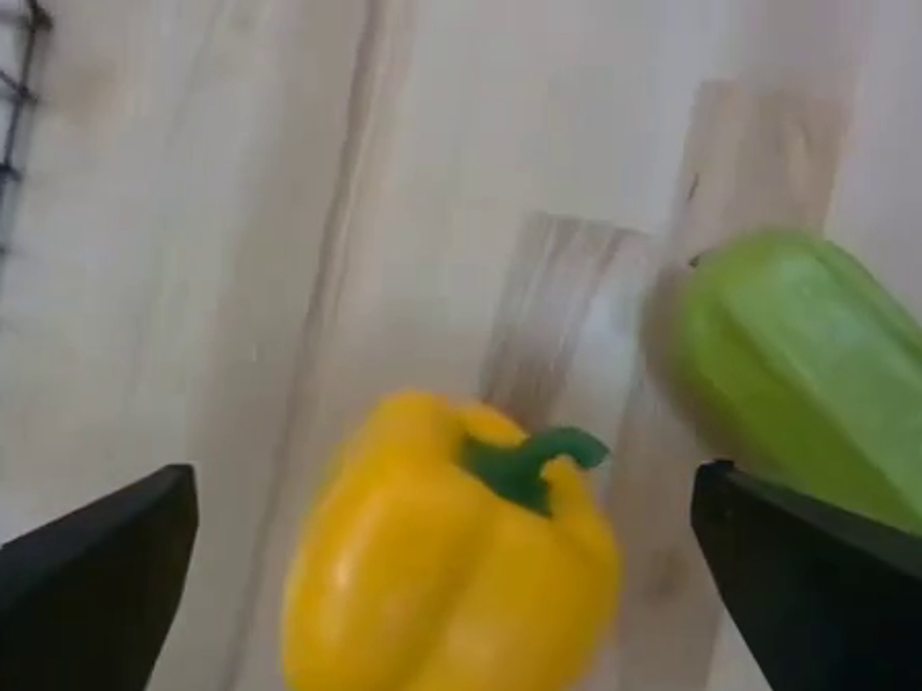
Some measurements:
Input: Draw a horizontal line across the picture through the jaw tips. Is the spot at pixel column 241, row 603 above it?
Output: No.
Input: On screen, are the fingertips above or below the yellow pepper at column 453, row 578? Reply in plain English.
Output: In the image, the fingertips are above the yellow pepper at column 453, row 578.
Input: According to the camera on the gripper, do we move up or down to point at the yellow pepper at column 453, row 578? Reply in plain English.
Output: Shift down, then it points at the yellow pepper at column 453, row 578.
